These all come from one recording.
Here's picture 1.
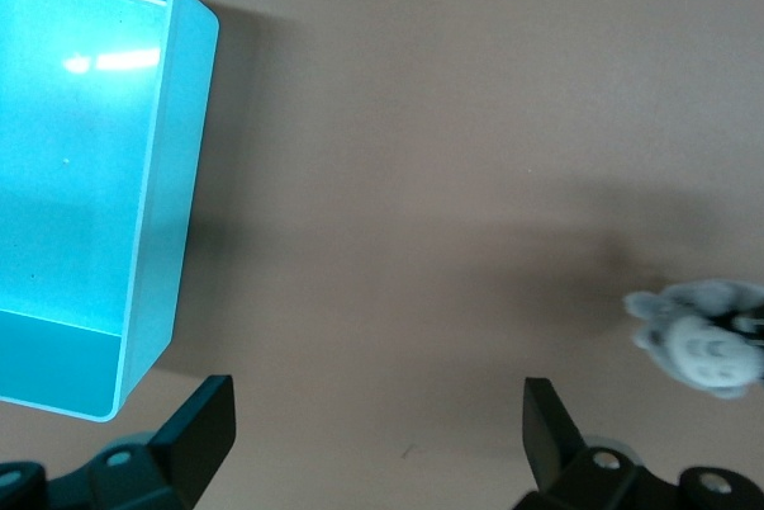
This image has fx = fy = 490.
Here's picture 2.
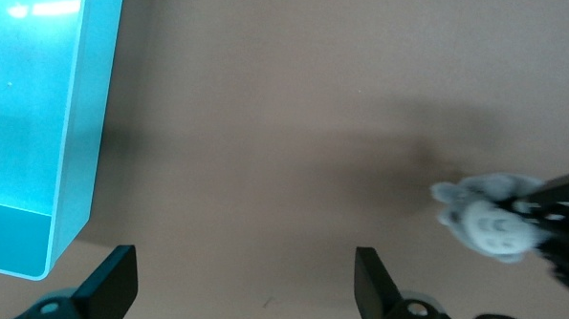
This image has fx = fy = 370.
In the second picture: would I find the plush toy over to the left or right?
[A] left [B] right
B

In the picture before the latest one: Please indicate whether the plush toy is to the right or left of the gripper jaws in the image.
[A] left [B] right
B

